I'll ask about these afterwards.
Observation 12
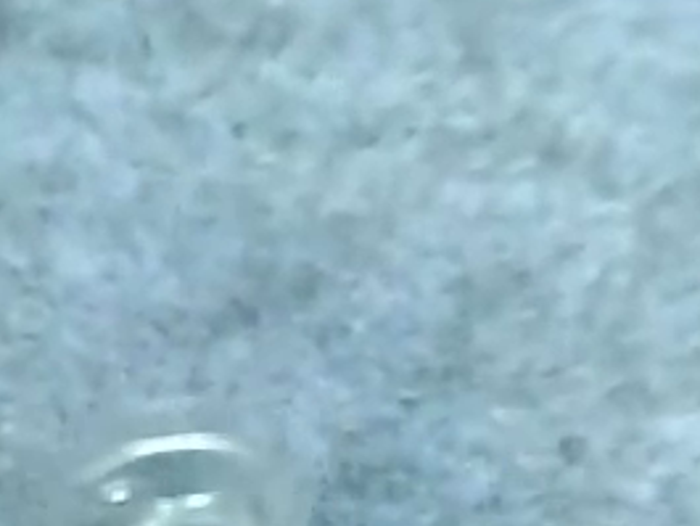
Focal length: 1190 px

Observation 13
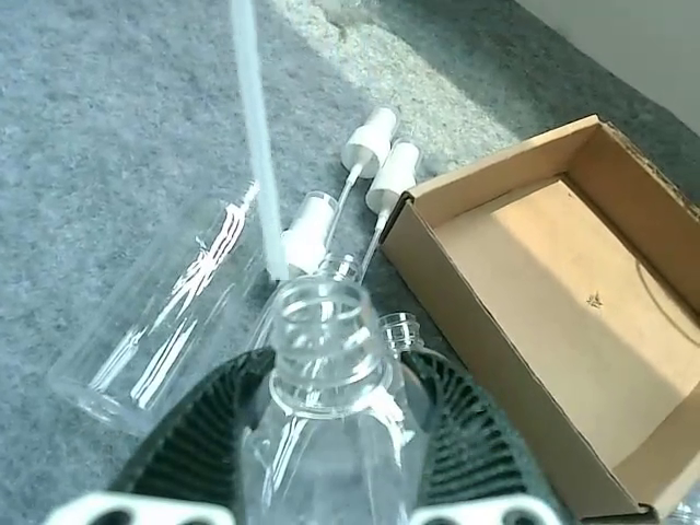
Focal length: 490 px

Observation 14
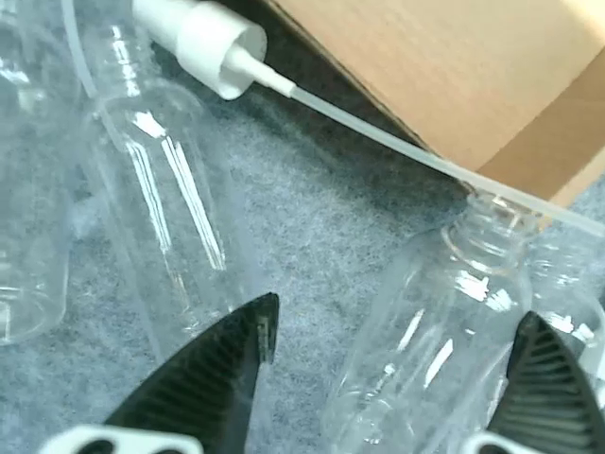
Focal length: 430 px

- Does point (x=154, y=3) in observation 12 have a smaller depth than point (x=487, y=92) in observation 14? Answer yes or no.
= yes
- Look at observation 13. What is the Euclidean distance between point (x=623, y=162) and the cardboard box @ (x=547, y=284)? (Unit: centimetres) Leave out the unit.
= 9.0
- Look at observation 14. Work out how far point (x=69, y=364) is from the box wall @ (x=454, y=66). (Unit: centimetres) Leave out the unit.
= 18.6
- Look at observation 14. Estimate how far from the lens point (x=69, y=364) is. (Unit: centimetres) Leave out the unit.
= 17.3
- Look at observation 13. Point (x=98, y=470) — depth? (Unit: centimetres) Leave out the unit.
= 16.9
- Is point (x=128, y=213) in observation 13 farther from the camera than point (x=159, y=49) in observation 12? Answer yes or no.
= yes
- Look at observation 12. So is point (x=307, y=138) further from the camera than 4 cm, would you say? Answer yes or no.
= yes
